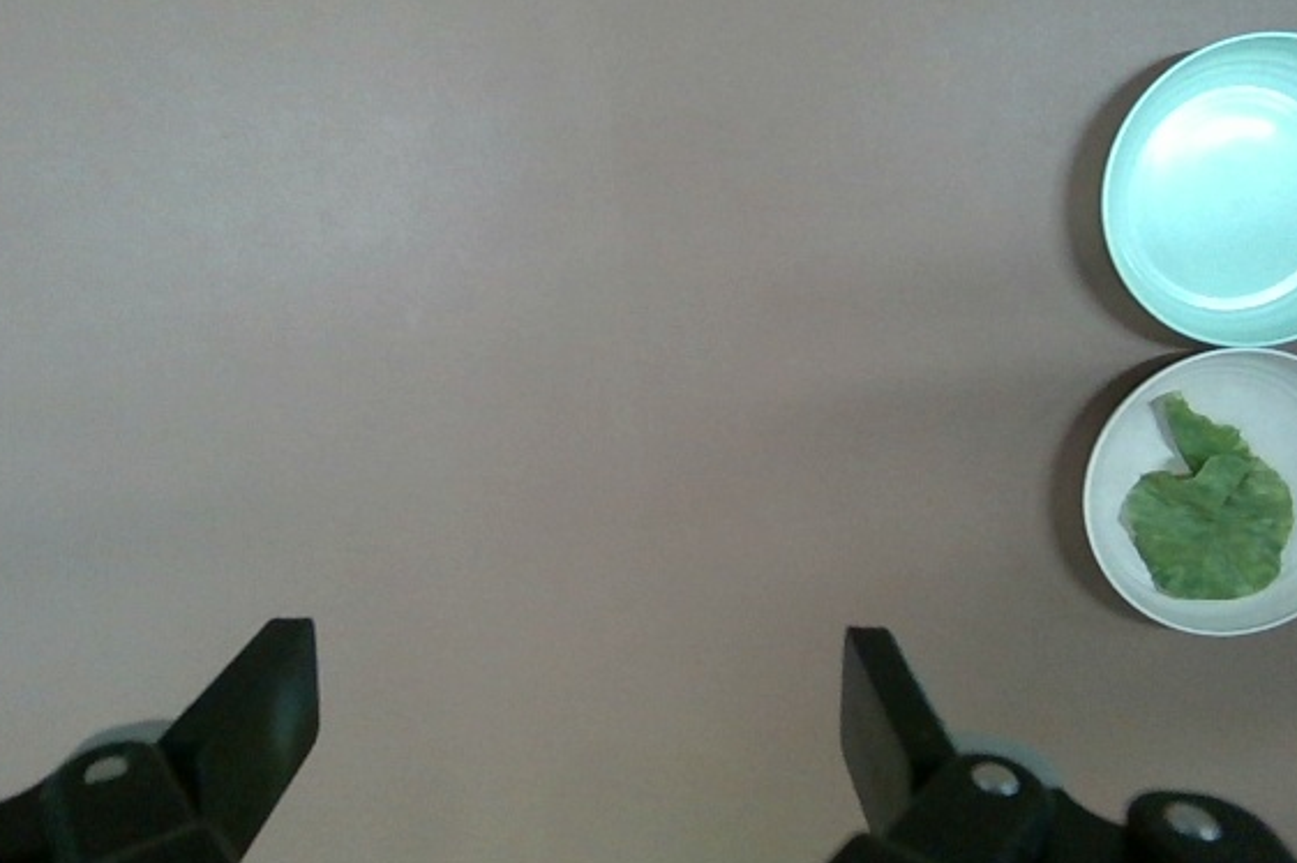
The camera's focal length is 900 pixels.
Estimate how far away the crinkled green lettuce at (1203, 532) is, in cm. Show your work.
Real span ~ 12.1 cm
Edges: (1182, 597), (1238, 431)
Apparent span = sqrt((1238 - 1182)**2 + (597 - 431)**2) = 175 px
Distance = focal length * real span / apparent span = 900 * 12.1 / 175 = 62.2 cm
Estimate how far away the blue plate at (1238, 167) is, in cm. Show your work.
Real span ~ 19.4 cm
Edges: (1234, 38), (1234, 344)
Apparent span = 344 - 38 = 306 px
Distance = focal length * real span / apparent span = 900 * 19.4 / 306 = 57.1 cm
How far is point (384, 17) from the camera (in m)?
0.579
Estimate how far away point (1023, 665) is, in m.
0.631
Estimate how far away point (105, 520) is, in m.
0.625
